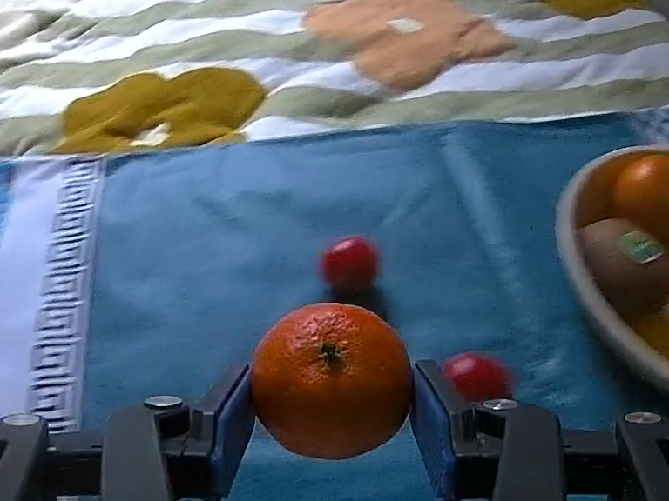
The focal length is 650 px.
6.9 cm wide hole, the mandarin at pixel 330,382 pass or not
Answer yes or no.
yes
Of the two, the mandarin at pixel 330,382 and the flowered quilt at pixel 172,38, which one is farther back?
flowered quilt
